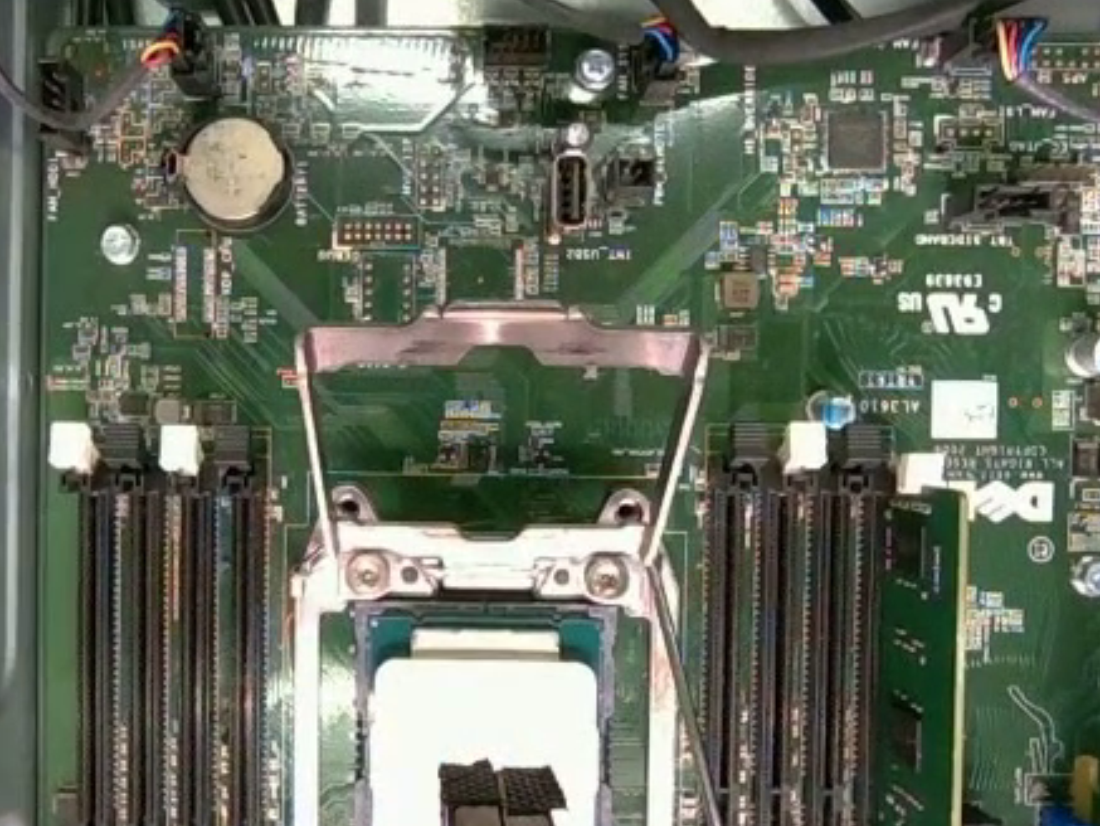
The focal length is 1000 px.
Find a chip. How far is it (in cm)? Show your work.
Position in the image: (854, 134)
Opposite edges: (857, 107), (857, 169)
Size in pixels = 169 − 107 = 62 px
Physical size ≈ 1.2 cm
Distance = focal length × physical size ÷ size in pixels = 1000 × 1.2 ÷ 62 = 19.4 cm
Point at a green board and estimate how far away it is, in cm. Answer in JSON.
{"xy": [794, 227], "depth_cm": 19.7}
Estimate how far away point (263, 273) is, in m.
0.199
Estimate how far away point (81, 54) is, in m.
0.200
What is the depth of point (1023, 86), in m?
0.179
